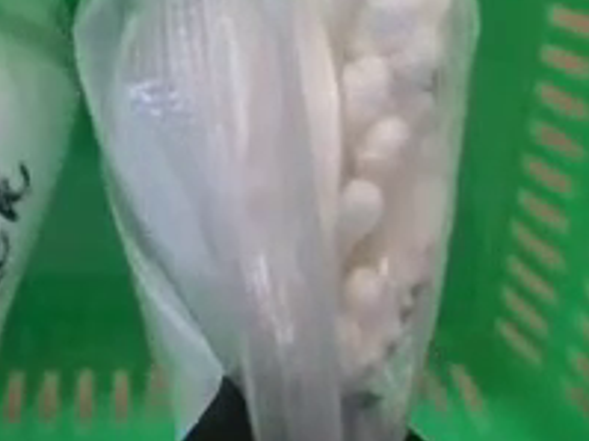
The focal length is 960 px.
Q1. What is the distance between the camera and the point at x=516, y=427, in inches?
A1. About 7.3 inches.

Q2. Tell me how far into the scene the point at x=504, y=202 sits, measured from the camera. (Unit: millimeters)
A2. About 194 millimeters.

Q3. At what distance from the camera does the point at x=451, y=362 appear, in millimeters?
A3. About 204 millimeters.

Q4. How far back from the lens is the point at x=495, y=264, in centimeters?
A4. About 19.8 centimeters.

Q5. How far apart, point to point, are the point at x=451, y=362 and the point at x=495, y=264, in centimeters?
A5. About 2.3 centimeters.

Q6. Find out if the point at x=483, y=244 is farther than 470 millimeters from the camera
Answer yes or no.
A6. No.

